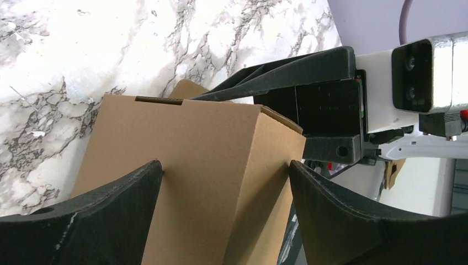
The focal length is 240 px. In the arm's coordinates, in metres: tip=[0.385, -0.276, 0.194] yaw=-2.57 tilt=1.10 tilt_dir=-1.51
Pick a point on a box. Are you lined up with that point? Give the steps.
Box: at (224, 146)
Spot straight below the gripper: (224, 165)
Error right in the image ≈ -0.014 m
Error up in the image ≈ 0.013 m
Image right, in the arm's axes = (cos(yaw), sin(yaw)) = (cos(-2.57), sin(-2.57)) = (-0.841, -0.541)
Image up, in the arm's axes = (-sin(yaw), cos(yaw)) = (0.541, -0.841)
Move = error right * image right + error up * image up = -0.014 * (-0.841, -0.541) + 0.013 * (0.541, -0.841) = (0.019, -0.003) m
Target = tip + move = (0.385, -0.276) + (0.019, -0.003) = (0.404, -0.279) m
Distance to move = sqrt(0.019^2 + (-0.003)^2) = 0.019 m
Lined up (within 0.02 m)? 0.019 < 0.02, so yes
